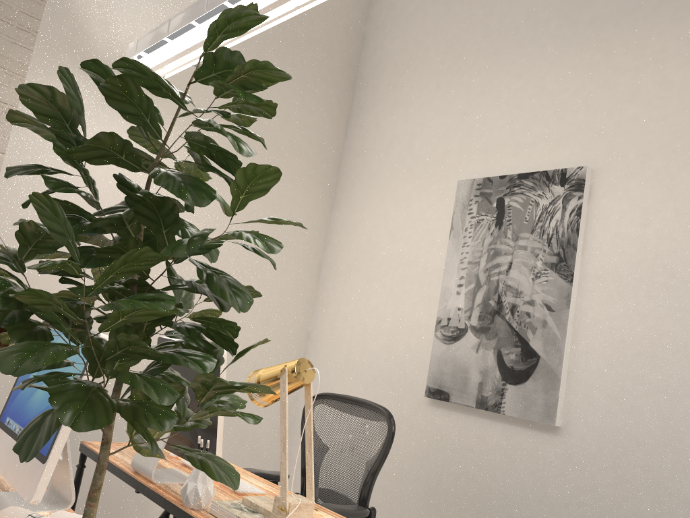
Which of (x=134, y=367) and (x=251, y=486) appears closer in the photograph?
(x=251, y=486)

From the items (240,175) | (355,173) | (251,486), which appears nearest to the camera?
(240,175)

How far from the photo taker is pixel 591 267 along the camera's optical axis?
2675 millimetres

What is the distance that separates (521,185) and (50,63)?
2.37m

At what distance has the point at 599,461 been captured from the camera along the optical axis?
8.07 feet

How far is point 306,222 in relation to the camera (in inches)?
156

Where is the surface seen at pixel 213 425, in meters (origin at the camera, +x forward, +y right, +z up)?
(2.01, -0.44, -0.53)

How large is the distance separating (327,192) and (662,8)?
218cm

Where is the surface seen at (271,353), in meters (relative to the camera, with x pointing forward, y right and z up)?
(3.77, -0.47, -0.54)

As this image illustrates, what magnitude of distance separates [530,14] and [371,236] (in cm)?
153

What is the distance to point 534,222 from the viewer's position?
288 cm

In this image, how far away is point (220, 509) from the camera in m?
1.76

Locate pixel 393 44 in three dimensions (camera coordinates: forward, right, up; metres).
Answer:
(4.03, 0.32, 1.50)

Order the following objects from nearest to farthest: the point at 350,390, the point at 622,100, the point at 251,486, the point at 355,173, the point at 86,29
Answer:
the point at 251,486 < the point at 622,100 < the point at 86,29 < the point at 350,390 < the point at 355,173

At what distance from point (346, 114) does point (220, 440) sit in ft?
9.06

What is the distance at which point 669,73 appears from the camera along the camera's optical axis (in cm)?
262

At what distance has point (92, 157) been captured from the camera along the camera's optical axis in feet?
2.73

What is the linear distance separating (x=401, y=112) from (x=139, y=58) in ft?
5.46

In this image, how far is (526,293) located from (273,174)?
2.25 m

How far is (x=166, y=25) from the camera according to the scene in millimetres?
2506

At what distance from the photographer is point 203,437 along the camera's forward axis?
204 centimetres

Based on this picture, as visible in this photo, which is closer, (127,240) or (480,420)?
(127,240)
